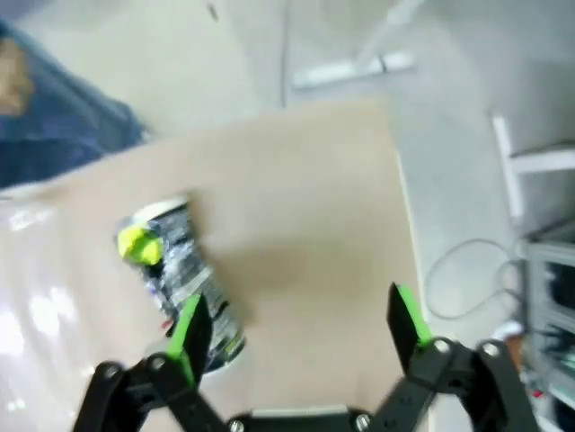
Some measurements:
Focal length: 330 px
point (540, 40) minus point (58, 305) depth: 88.3 cm
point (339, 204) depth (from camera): 22.9 cm
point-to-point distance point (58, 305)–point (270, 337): 17.5 cm
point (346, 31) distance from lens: 104.4 cm
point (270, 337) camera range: 22.9 cm
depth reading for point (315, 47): 104.4 cm
